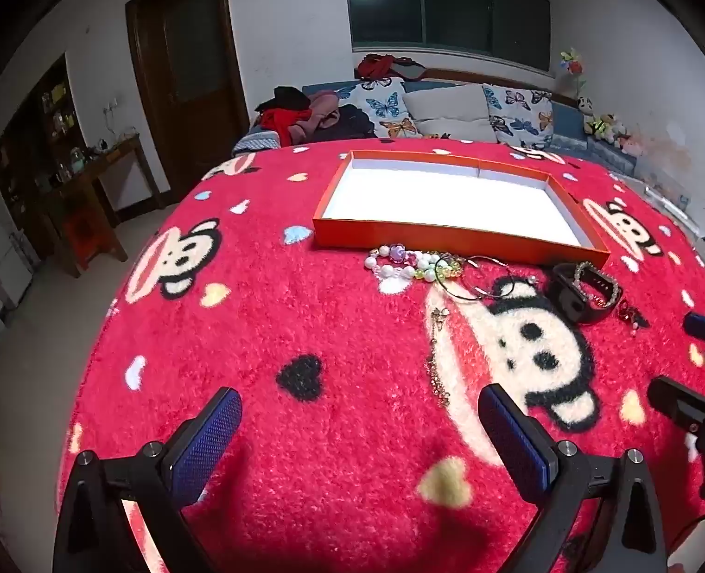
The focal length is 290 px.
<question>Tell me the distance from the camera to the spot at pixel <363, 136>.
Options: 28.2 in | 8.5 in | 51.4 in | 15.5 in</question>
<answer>51.4 in</answer>
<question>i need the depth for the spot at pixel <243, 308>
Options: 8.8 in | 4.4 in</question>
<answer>8.8 in</answer>
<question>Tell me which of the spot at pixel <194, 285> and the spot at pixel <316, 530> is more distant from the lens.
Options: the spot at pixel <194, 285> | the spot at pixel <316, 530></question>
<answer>the spot at pixel <194, 285></answer>
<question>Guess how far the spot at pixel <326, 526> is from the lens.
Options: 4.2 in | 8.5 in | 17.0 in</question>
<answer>4.2 in</answer>
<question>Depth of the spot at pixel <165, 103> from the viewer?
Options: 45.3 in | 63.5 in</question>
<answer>63.5 in</answer>
